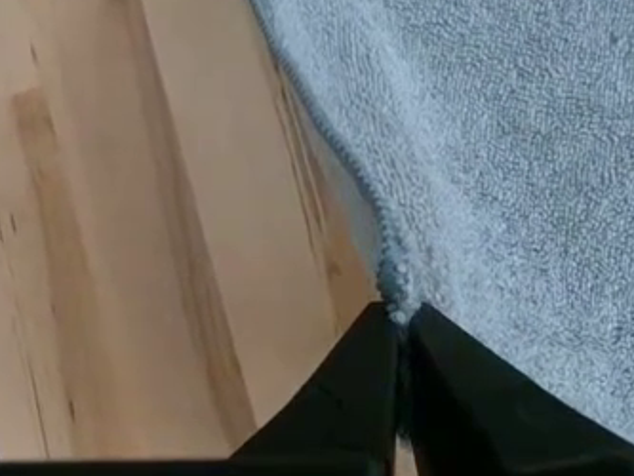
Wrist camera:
How far away does the surface at [633, 19] sit from the point where this was shot? I need it in millimetres. No need to be exact.

around 210mm

Distance from the surface at [187, 471] to the surface at [631, 377]? I need it in millimetres. No need to be exact.

around 205mm

How far away does the surface at [187, 471] sit from the point where this was shot? I need it in millimetres. No need to be exact.

around 36mm

Tell me the distance between the camera and the surface at [631, 377]. I need it in millimetres. No need to be exact.

around 204mm

How much distance lies between the surface at [200, 442] and the surface at [56, 86], point to point? I need it in millimetres. No need to be exact.

around 141mm

100mm: is the surface at [200, 442] farther than that from the camera?

yes

From this vantage point, how far off is the surface at [484, 113]? I need it in millimetres. No need to be exact.

around 211mm

